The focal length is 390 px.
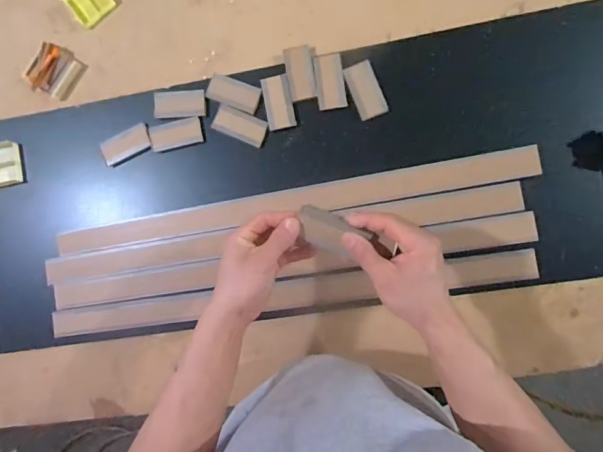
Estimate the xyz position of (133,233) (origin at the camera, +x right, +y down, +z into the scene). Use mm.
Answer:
(-274, 12, 636)

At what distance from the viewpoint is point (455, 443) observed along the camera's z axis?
1.057 feet

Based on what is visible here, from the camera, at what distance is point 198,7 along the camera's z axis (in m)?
0.599

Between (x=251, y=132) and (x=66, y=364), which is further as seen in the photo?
(x=66, y=364)

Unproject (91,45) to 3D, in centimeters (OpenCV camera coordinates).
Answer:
(-33.0, -28.4, 60.7)

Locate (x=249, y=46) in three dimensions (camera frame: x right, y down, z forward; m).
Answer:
(-0.077, -0.269, 0.580)

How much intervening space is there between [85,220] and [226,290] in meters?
0.327

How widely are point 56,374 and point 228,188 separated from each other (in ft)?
1.429

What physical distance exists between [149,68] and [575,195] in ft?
2.088

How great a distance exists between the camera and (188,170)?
0.595 meters

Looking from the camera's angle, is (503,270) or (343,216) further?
(503,270)

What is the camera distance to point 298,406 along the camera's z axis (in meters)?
0.381

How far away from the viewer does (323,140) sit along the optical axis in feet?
1.879

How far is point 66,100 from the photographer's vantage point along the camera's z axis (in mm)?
604

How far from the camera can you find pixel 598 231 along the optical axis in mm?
517

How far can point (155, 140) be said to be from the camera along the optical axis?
59.2 centimetres

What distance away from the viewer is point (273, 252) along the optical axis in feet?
1.355

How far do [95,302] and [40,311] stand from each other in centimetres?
9.8

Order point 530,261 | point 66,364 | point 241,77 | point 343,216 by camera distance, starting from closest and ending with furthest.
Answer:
point 343,216 < point 530,261 < point 241,77 < point 66,364

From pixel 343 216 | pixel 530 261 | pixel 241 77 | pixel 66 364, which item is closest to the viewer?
pixel 343 216

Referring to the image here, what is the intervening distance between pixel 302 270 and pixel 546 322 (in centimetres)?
33.6

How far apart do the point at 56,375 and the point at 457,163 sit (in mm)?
725
